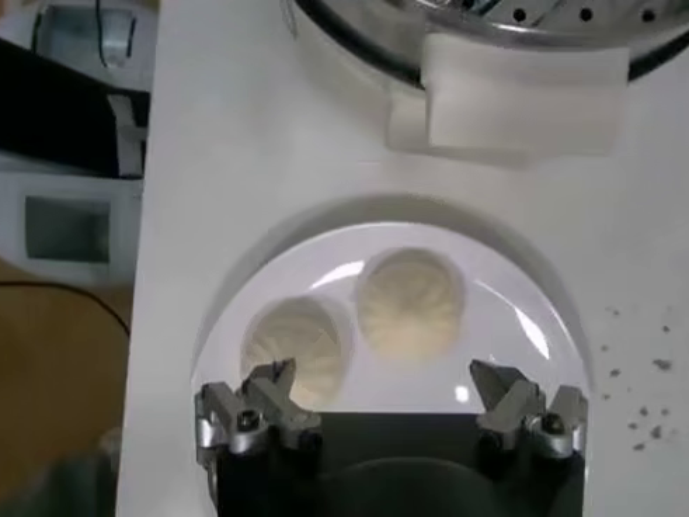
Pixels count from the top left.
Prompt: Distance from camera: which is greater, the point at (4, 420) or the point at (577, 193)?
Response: The point at (4, 420)

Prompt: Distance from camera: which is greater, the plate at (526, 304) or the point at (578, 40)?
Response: The plate at (526, 304)

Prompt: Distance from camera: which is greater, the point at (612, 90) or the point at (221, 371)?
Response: The point at (221, 371)

